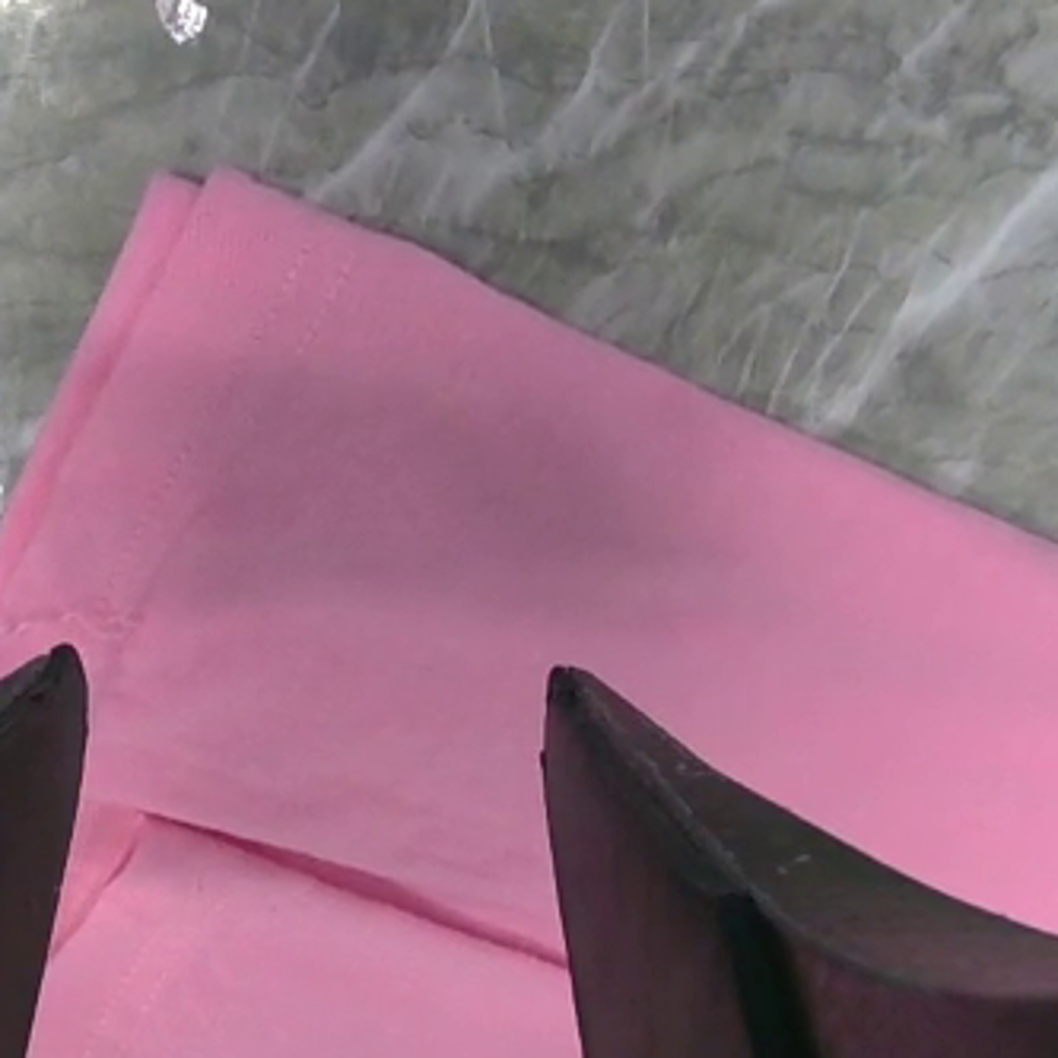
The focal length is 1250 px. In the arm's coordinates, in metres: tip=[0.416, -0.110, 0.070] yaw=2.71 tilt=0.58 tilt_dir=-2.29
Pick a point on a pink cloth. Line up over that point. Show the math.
Pink cloth: at (341, 494)
Spot straight below the gripper: (269, 551)
Offset right in the image ≈ 0.011 m
Offset up in the image ≈ 0.009 m
Image right, in the arm's axes = (cos(yaw), sin(yaw)) = (cos(2.71), sin(2.71)) = (-0.908, 0.418)
Image up, in the arm's axes = (-sin(yaw), cos(yaw)) = (-0.418, -0.908)
Move = offset right · image right + offset up · image up = 0.011 · (-0.908, 0.418) + 0.009 · (-0.418, -0.908) = (-0.014, -0.004) m
Target = tip + move = (0.416, -0.110) + (-0.014, -0.004) = (0.402, -0.114) m
Distance to move = √((-0.014)² + (-0.004)²) = 0.015 m
Lined up before moving (within 0.02 m)? 0.015 < 0.02, so yes
